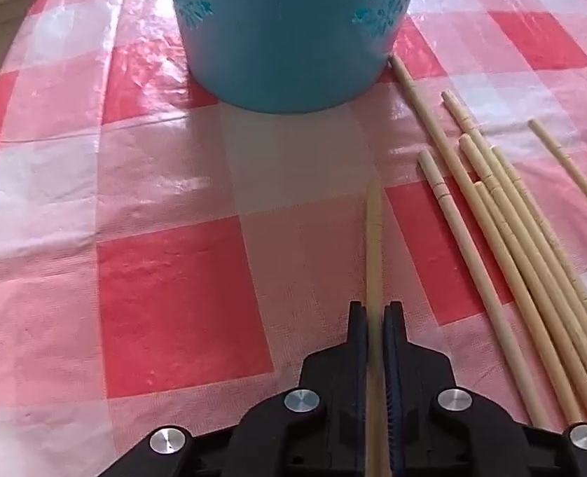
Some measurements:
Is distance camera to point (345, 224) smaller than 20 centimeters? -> Yes.
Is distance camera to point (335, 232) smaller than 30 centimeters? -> Yes.
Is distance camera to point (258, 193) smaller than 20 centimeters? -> Yes.
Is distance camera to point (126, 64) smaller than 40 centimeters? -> Yes.
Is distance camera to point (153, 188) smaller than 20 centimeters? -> Yes.
